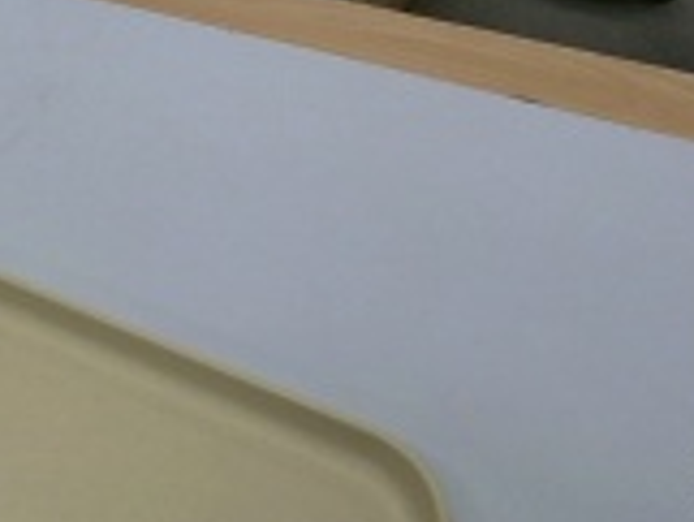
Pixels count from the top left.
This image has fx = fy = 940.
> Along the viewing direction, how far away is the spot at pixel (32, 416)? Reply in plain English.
Somewhere near 27.5 centimetres.
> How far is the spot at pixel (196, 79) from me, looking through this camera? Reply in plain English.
I'd say 42.9 centimetres.
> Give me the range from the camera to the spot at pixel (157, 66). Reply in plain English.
The depth is 43.6 centimetres.
